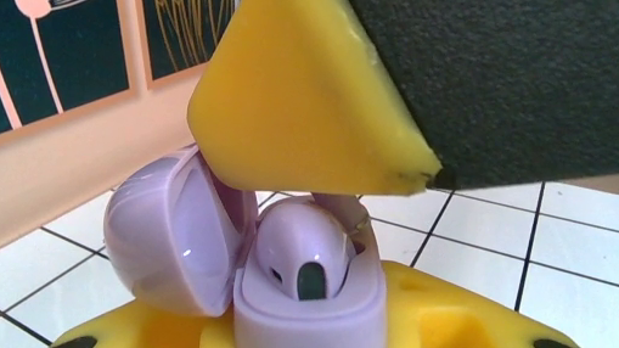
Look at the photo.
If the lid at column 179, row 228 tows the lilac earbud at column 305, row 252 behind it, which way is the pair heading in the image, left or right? left
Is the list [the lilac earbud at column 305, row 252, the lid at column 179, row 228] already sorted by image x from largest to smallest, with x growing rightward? yes
